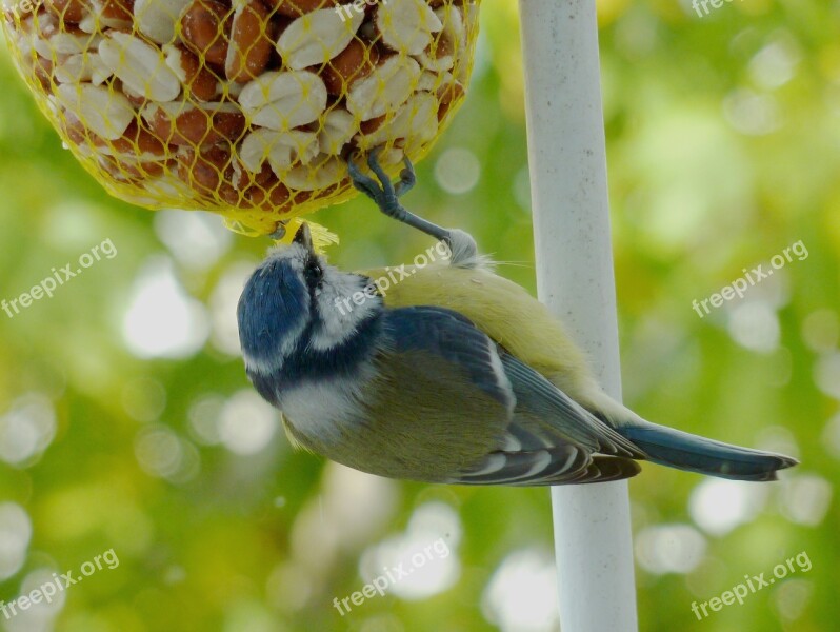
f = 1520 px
**Which has the larger distance to the camera, the point at column 103, row 272 or the blue tit bird? Tell me briefly.**
The point at column 103, row 272, it's more distant.

**How far off is the white seed at column 317, row 37 from the point at column 265, row 201? In centimetres, please. Tell me briefly.**
They're about 3.9 cm apart.

**If you stretched a string from the point at column 261, row 30 straight to the blue tit bird at column 444, row 373, how long would it be? In centimetres, please. Tell me briefly.**
They're about 8.3 cm apart.

**Distance from the point at column 570, row 137 to the point at column 103, row 272? In centimetres, please. Tell me briefly.**
Estimated: 13.2 cm.

**What distance is the white seed at column 317, row 37 from the camera at? In centimetres, please. Tell me briefly.**
The white seed at column 317, row 37 sits about 27.7 cm away.

**Can you tell how far the point at column 261, row 30 is from the camera? In centimetres, please. Tell me briefly.**
The point at column 261, row 30 sits about 27.6 cm away.

**Please report the distance between the lens and the point at column 570, row 137. In centimetres, please. Tell me briefly.**
29.9 cm from the camera.

